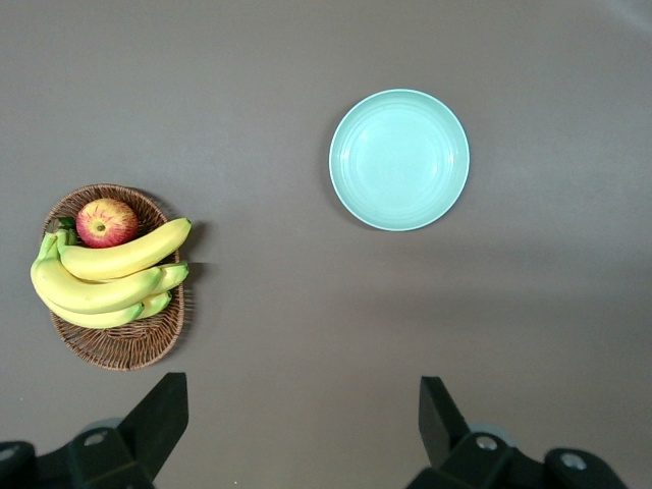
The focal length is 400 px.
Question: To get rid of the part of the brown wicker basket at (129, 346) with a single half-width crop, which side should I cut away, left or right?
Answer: Left.

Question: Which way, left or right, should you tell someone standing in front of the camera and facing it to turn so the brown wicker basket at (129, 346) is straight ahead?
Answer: Right.

